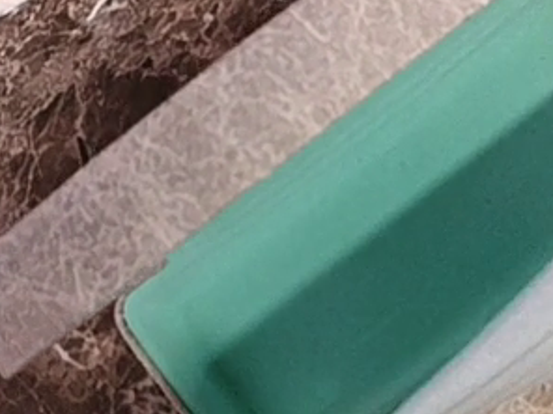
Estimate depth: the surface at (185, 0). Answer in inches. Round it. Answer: Approximately 7 inches
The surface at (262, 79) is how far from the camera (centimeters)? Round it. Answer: Approximately 8 centimeters
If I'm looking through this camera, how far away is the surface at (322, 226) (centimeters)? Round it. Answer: Approximately 17 centimeters
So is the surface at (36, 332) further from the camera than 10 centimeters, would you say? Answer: No
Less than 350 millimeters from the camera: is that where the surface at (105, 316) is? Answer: Yes
